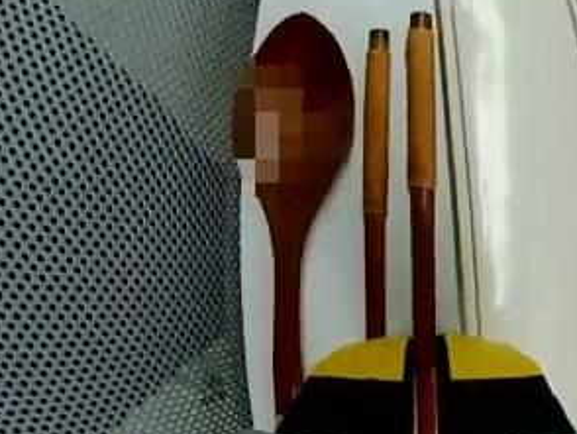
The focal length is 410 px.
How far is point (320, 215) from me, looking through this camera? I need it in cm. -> About 14.0 cm
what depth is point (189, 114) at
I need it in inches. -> About 6.1 in
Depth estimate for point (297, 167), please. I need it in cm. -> About 13.1 cm
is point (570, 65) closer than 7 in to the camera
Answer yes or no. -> Yes
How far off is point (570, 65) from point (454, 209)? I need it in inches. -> About 2.7 in
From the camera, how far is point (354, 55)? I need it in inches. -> About 5.5 in
